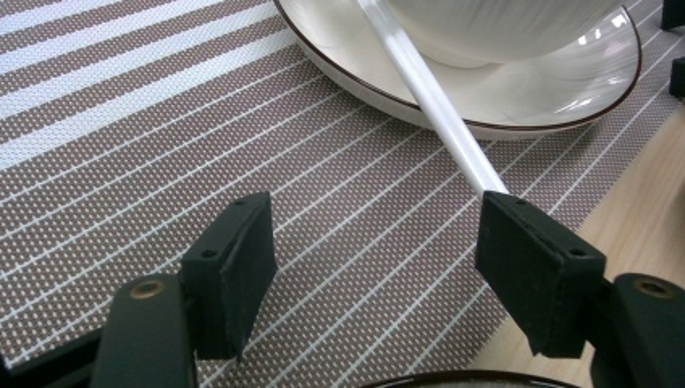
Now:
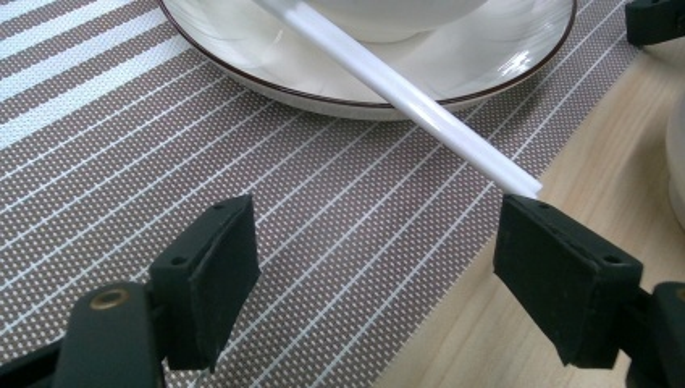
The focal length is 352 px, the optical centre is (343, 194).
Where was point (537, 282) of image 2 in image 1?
on the gripper
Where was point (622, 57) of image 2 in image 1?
[665, 106]
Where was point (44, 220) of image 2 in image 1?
[149, 194]
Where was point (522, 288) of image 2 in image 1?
on the gripper
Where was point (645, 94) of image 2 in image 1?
out of view
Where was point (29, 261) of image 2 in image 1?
[137, 231]
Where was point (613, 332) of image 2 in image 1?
on the gripper
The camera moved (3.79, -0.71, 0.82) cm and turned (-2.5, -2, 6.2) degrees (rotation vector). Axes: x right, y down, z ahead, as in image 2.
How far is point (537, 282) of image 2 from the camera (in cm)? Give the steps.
Match in image 1: it moves with the camera, so can't triangulate
Estimated depth: about 8.0 cm
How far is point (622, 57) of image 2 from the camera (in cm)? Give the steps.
Match in image 1: (665, 106)
Lens distortion: small
With the camera's turn undone = (665, 106) rotated by (2.5, 2, -6.2) degrees = (680, 49)
Disparity in x = 680 - 622 = 58 px
Pixels from centre = 680 - 343 = 337 px
Depth = (focal length * move right - pixels from centre * move ahead) / disparity = (352 * 3.79 - 337 * 0.82) / 58 = (1334.08 - 276.34) / 58 = 1057.74 / 58 = 18.2 cm
